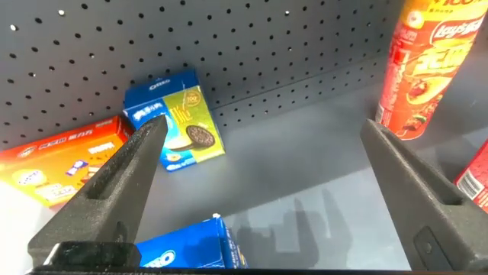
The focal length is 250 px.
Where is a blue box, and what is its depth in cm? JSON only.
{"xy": [170, 96], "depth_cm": 31.1}
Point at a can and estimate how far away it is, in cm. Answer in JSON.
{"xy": [439, 23], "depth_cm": 25.4}
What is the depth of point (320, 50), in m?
0.379
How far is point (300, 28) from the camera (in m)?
0.348
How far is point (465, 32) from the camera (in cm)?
25.4
